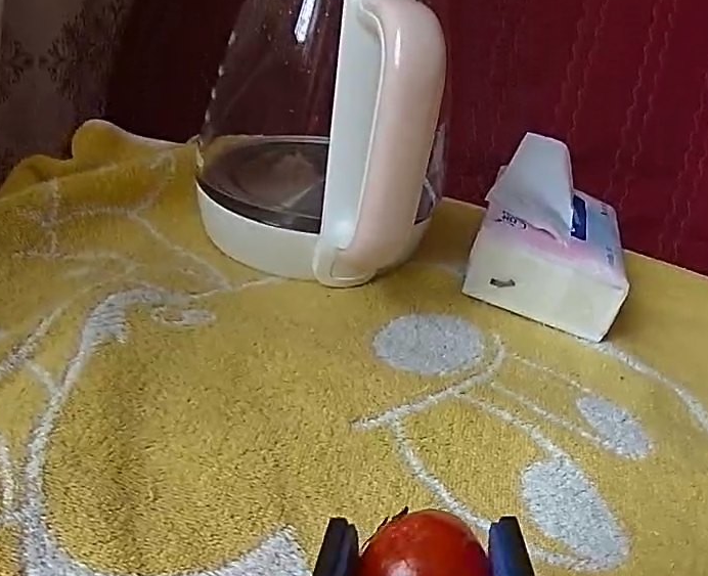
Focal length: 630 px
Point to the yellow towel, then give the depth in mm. [41, 417], 214 mm
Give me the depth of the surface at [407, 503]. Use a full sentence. In camera coordinates, the surface at [407, 503] has a depth of 223 mm.
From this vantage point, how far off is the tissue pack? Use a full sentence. The photo places the tissue pack at a depth of 345 mm.
